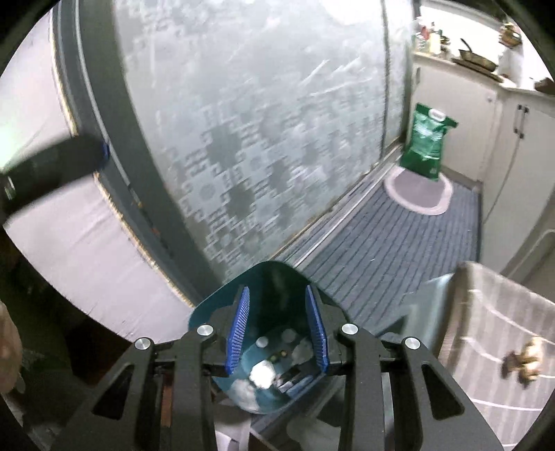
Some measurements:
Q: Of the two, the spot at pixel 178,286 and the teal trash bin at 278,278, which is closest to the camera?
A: The spot at pixel 178,286.
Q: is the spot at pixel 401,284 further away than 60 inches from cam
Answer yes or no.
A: No.
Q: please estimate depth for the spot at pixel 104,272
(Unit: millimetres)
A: 210 millimetres.
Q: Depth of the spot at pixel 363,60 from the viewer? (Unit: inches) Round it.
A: 18 inches.
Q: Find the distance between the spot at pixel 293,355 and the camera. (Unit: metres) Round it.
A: 0.50 metres.
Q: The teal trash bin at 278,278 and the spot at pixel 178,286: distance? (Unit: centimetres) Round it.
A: 19 centimetres.
